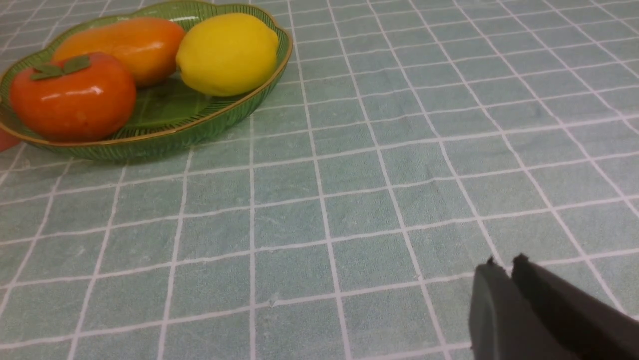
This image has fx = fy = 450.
**How much distance separates the camera from the spot at (84, 106)?**
Measured from the camera, the spot at (84, 106) is 33.4 cm away.

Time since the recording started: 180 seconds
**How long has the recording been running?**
180 seconds

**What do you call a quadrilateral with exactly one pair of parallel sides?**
It is called a trapezoid, or a trapezium in British English.

**Depth-wise, the persimmon seen at (72, 97) or the mango seen at (124, 45): which comes first?**
Comparing the persimmon seen at (72, 97) and the mango seen at (124, 45), the smaller distance from the camera belongs to the persimmon.

**Work out whether the lemon seen at (226, 52) or the spot at (412, 264) is the more distant one.**
Of the lemon seen at (226, 52) and the spot at (412, 264), the more distant from the viewpoint is the lemon seen at (226, 52).

**Let me know the depth of the spot at (252, 328).**
The picture puts the spot at (252, 328) at a depth of 24.3 cm.

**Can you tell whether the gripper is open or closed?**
No, only a dark part at the lower right corner is visible, so it isn't clear whether the gripper is open or closed.

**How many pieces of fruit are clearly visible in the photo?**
Three pieces

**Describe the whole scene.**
A green oval dish holding a few pieces of fruit in orange and yellow sits at the upper left on a surface with a pale grid pattern over grey-green. Most of the surface is empty, and a dark, blurry object pokes in at the lower right corner.

